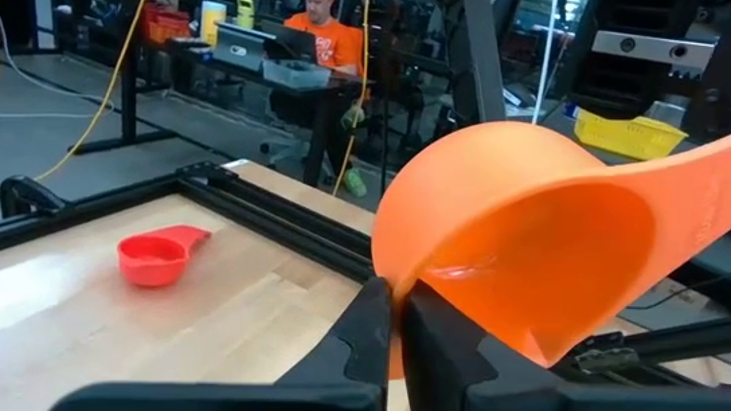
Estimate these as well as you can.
Looking at the table at (x=246, y=285) and pixel (x=128, y=195), the one further back is pixel (x=128, y=195).
The camera sees pixel (x=347, y=77) at a depth of 2.16 meters.
Measured in 3D, the distance from pixel (x=15, y=139) to the table at (x=246, y=285) is 2.82 meters.
Straight-line distance, pixel (x=222, y=62) to pixel (x=481, y=161): 1.99 meters.
Comparing pixel (x=15, y=139) with pixel (x=222, y=62), the object at greater depth is pixel (x=15, y=139).
